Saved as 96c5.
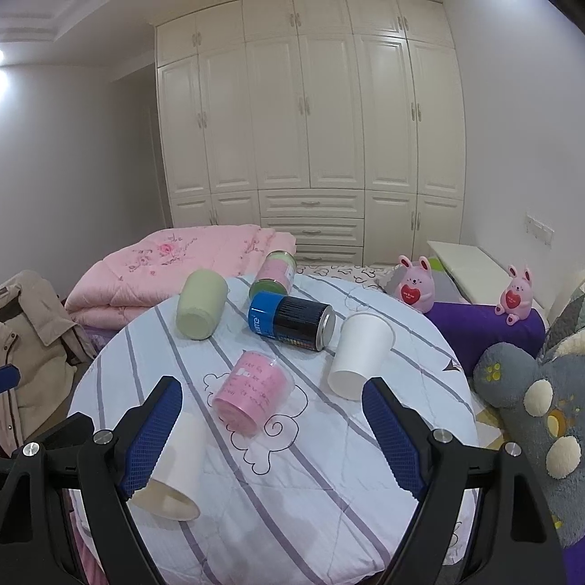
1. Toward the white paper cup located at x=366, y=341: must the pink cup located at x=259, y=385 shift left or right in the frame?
right
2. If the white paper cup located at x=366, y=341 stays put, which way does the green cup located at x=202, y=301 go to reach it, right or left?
right
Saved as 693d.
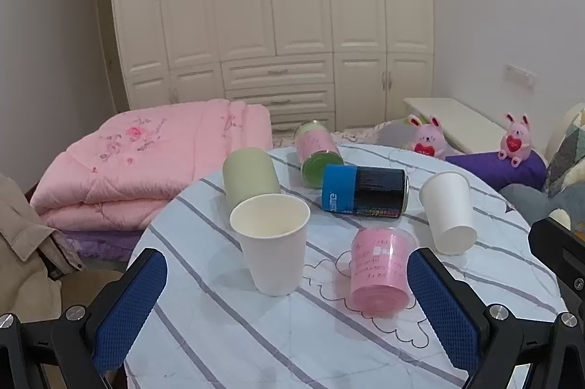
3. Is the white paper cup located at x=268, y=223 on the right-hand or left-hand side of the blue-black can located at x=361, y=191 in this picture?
left
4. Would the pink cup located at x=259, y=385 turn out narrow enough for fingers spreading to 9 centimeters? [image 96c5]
yes
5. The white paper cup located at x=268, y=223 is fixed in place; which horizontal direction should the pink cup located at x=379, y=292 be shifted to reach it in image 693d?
left
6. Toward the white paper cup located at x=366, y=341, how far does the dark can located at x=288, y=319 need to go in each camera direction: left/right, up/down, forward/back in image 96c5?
8.1 centimeters to the right, 2.2 centimeters down, 7.3 centimeters back
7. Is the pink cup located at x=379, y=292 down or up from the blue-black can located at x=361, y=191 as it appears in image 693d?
down
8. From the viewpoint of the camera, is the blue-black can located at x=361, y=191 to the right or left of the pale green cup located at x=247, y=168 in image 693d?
right
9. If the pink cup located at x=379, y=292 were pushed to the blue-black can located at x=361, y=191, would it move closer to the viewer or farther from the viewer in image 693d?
farther
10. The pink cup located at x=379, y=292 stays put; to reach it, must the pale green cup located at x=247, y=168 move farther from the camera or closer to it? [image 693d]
closer
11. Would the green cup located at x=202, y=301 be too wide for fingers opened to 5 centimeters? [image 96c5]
yes
